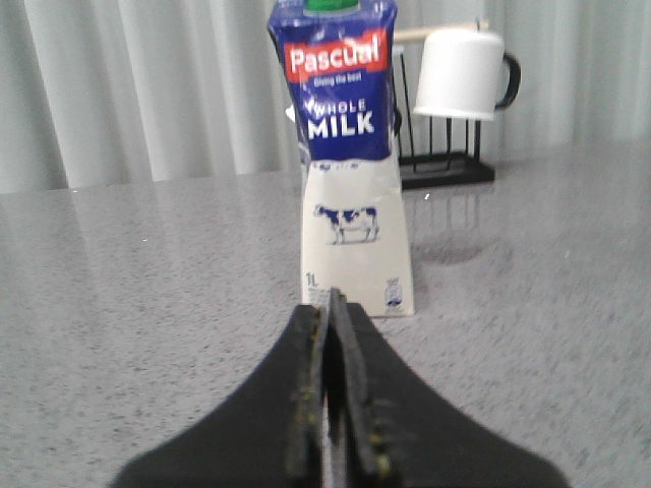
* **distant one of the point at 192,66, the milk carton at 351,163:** the point at 192,66
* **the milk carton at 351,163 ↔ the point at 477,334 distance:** 5.1 in
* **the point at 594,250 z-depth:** 15.8 in
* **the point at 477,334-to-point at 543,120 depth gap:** 18.9 in
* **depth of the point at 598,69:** 30.4 in
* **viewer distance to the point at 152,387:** 11.0 in
